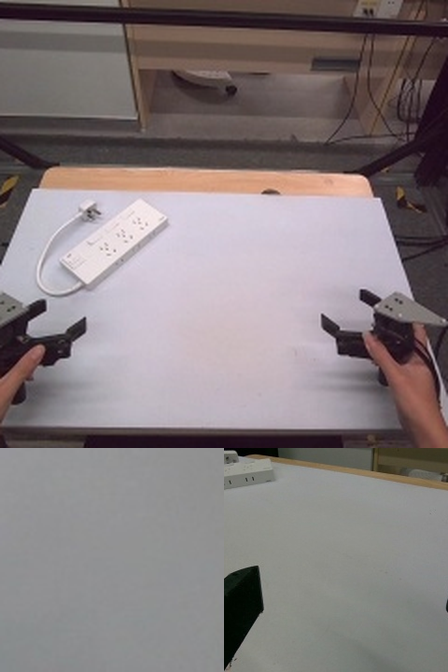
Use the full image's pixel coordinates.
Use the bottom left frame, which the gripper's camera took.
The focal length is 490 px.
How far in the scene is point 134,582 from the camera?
23.5 cm

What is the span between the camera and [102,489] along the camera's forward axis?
280mm

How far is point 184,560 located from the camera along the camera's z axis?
25.9 centimetres

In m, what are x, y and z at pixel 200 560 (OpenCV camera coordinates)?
(0.041, 0.000, 0.263)

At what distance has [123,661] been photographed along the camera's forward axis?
200mm

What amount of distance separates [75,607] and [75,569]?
23 millimetres

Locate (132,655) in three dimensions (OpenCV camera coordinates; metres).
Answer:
(0.007, 0.038, 0.204)

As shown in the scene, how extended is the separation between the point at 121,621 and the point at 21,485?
94 millimetres

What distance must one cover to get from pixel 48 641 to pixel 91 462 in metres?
0.14

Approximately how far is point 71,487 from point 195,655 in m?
0.11

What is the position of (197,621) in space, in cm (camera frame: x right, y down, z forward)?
(3.5, 2.7, 23.1)

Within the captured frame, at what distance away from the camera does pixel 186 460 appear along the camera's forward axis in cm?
33.2

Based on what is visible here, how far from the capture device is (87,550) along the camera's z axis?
24.0cm

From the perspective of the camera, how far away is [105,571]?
0.23 metres

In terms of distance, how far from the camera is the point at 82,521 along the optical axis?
255 mm

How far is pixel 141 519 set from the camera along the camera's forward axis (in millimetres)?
272

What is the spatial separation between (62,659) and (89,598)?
0.04 m
